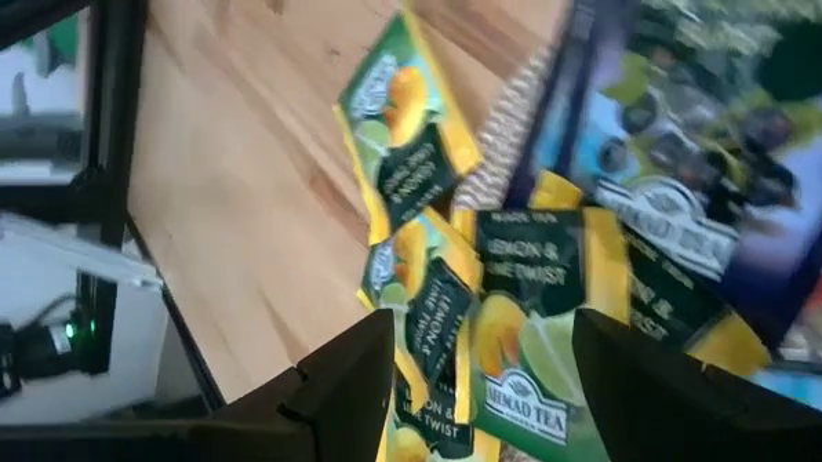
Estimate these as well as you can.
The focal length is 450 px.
Are the gripper and the yellow-green lemon tea sachet located at (408, 138) aligned to within 2 cm?
[1] Yes
[2] No
-> [2] No
How far away along the pointing direction is the yellow-green lemon tea sachet located at (408, 138) from the gripper fingertips?
[1] 8.5 cm
[2] 4.4 cm
-> [1] 8.5 cm
